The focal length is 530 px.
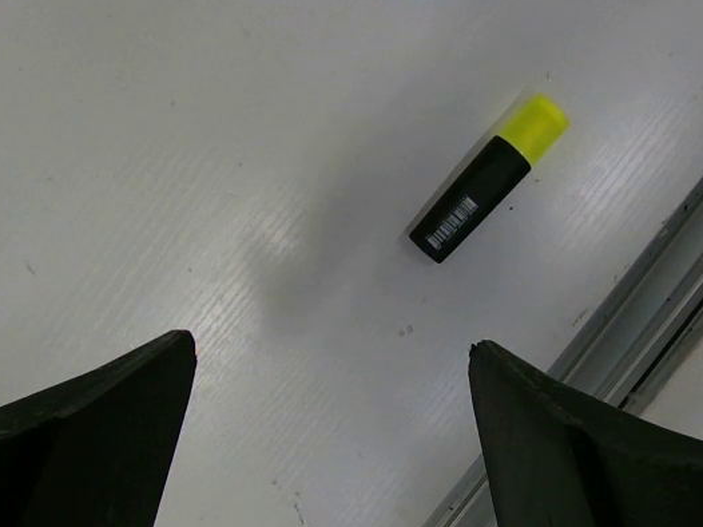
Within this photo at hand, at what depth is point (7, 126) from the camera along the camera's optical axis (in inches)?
11.09

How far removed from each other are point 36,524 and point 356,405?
23.6 centimetres

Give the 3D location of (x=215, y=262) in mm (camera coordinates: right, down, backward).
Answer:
(-75, 0, -293)

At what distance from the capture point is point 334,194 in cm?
29.5

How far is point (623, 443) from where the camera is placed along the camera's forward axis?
7.3cm

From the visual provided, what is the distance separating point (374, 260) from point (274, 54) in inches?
4.90

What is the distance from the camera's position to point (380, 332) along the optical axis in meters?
0.301

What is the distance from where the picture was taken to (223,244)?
0.292 m

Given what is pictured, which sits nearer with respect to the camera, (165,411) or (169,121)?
(165,411)

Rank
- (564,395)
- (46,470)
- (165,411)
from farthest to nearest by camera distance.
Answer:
(165,411)
(564,395)
(46,470)

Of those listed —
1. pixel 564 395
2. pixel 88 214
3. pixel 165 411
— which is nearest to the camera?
pixel 564 395

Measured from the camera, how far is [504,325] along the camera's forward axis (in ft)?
1.004

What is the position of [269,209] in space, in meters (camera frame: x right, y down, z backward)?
(-0.046, -0.030, -0.293)

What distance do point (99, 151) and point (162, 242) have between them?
59 millimetres

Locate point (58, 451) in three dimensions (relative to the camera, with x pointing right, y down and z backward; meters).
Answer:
(-0.047, 0.030, -0.081)

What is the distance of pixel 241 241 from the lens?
0.293m

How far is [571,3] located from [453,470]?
27.6cm

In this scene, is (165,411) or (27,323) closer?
(165,411)

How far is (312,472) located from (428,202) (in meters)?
0.171

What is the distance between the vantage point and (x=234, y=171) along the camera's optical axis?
11.44 inches

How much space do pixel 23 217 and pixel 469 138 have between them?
0.250 meters

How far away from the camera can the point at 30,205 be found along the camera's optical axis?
0.284 metres
